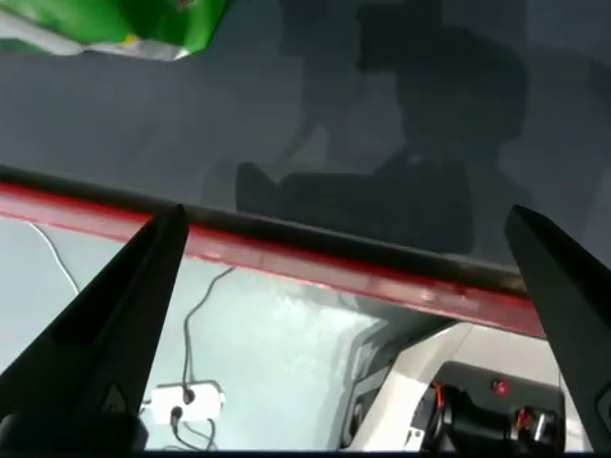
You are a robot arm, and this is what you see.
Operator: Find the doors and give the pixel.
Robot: No doors visible.
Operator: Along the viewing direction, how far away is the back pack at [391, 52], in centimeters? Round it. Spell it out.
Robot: Not found.
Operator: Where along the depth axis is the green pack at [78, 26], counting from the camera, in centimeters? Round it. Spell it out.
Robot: Twelve centimetres.
